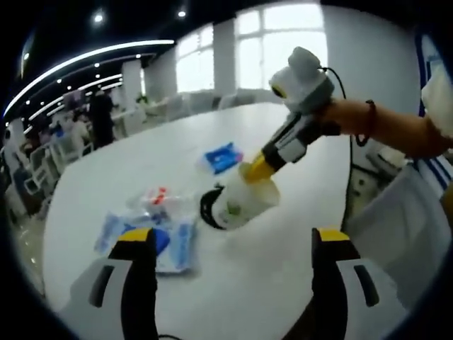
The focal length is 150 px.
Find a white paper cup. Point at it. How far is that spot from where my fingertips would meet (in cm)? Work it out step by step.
Where the fingertips would meet: pixel (229, 224), depth: about 12.4 cm
White paper cup: pixel (241, 201), depth: about 18.8 cm
Ahead = object depth - fingertip depth = 18.8 - 12.4 = 6.4 cm
Right of the fingertips: about 1.4 cm
Down from the fingertips: about -0.5 cm
Straight-line distance = sqrt(ahead^2 + right^2 + down^2) = sqrt(6.4^2 + 1.4^2 + (-0.5)^2) = 6.6 cm
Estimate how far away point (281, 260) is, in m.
0.20
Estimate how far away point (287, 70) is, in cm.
14.8
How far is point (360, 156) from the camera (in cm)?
166.1
